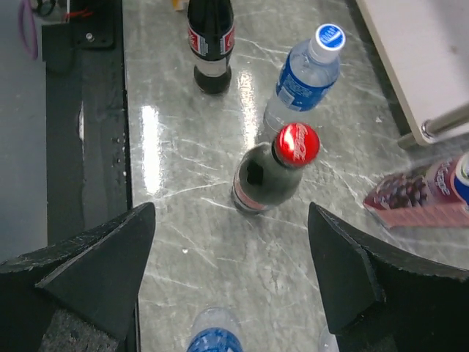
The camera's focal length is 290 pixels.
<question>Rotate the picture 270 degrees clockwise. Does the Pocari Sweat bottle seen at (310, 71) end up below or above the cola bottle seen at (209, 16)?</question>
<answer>above</answer>
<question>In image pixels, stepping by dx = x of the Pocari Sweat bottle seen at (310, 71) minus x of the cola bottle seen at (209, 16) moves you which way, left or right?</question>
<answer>right</answer>
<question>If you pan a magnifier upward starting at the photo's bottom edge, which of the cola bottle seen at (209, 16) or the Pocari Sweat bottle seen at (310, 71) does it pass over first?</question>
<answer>the Pocari Sweat bottle</answer>
